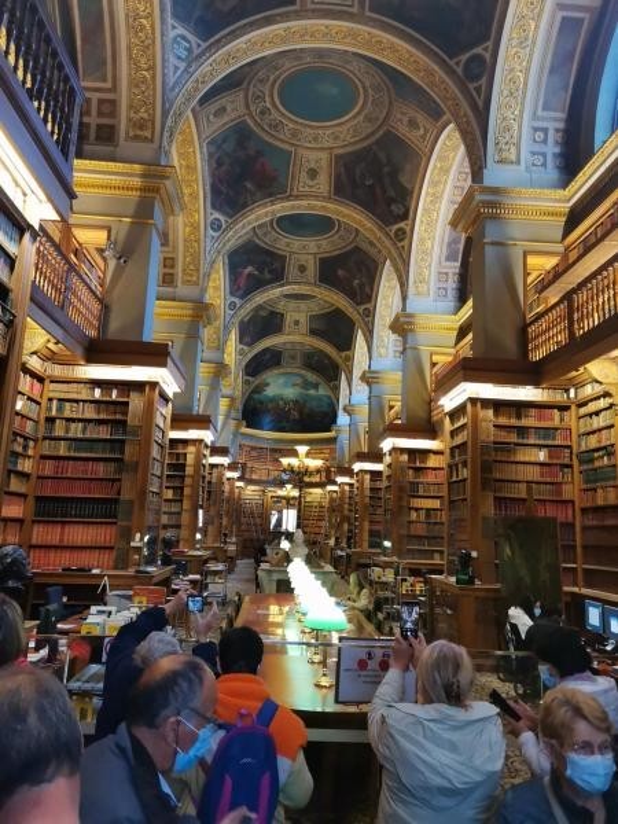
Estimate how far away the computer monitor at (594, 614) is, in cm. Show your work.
Edge pixels: (593, 600), (594, 632)
Actual size ≈ 27.3 cm
Apparent size = √((594 − 593)² + (632 − 600)²) = 32 px
Focal length ≈ 610 px
Distance = focal length × actual size / apparent size = 610 × 27.3 / 32 = 520.4 cm
